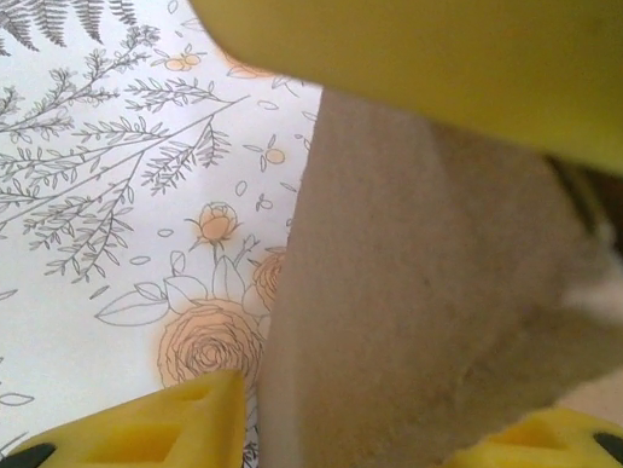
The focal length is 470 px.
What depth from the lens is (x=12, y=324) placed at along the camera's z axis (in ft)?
0.548

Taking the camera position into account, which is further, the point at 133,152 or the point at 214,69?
the point at 214,69

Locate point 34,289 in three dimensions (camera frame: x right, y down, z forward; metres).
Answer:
(-0.103, 0.021, 0.174)

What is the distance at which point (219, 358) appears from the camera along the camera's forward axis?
17.6cm

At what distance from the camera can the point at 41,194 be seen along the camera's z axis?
0.194 metres

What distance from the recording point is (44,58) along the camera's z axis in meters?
0.230

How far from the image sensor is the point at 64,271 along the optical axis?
0.180m

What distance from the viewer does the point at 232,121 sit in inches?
9.21

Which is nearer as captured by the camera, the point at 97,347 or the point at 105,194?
the point at 97,347

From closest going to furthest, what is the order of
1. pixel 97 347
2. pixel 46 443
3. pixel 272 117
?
1. pixel 46 443
2. pixel 97 347
3. pixel 272 117

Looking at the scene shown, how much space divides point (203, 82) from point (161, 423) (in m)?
0.205

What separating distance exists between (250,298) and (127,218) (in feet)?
0.203

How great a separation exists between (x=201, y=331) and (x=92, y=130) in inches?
4.31

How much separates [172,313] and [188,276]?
0.017m

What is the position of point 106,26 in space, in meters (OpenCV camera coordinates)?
(-0.112, -0.113, 0.251)

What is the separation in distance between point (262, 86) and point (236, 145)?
45mm

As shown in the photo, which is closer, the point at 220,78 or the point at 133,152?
the point at 133,152

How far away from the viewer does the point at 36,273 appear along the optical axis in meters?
0.177

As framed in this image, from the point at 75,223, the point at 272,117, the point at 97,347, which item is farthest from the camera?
the point at 272,117

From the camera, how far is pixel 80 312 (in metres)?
0.174

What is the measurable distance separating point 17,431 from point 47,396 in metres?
0.012

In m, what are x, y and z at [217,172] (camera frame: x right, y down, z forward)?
(-0.043, -0.029, 0.217)

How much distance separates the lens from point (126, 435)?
71 millimetres
